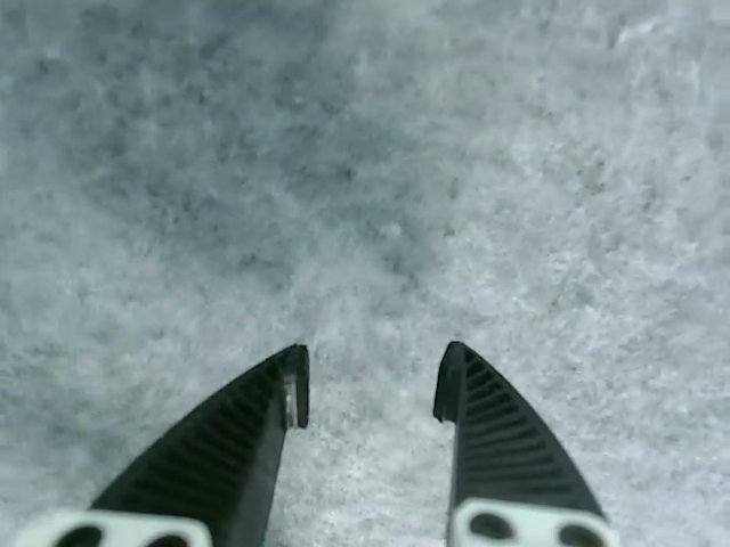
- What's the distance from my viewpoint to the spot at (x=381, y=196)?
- Roughly 135 millimeters
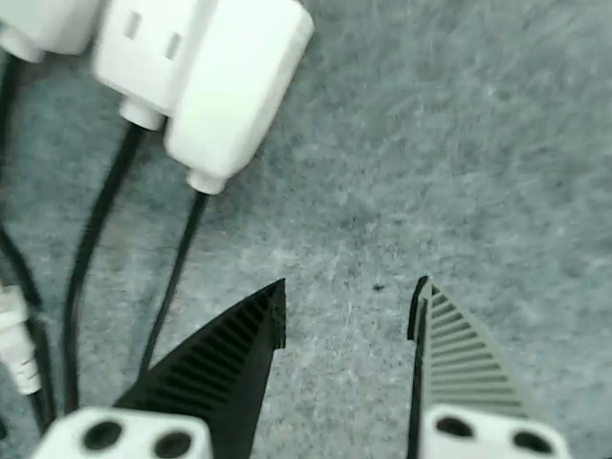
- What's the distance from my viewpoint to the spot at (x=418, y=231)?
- Roughly 137 millimeters
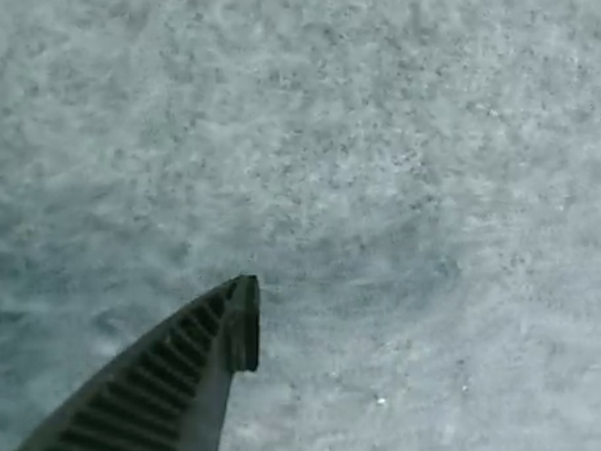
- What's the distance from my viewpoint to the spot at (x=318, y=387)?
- Roughly 145 millimeters
